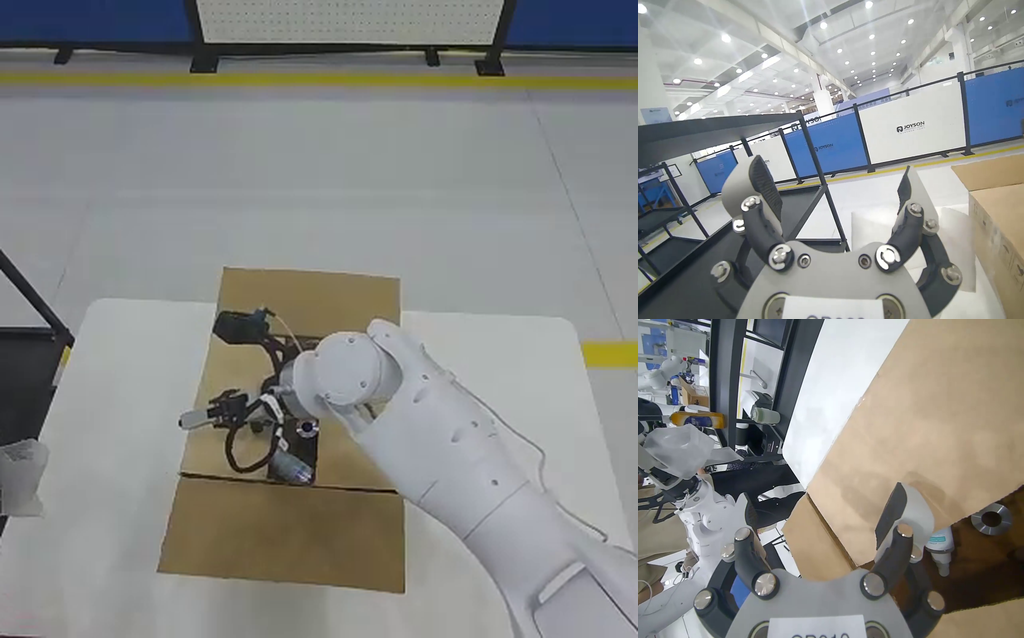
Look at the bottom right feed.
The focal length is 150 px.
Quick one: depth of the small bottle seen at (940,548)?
~207 mm
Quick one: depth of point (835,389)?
~345 mm
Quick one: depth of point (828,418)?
~377 mm
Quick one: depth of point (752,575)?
~66 mm
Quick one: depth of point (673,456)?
~197 mm
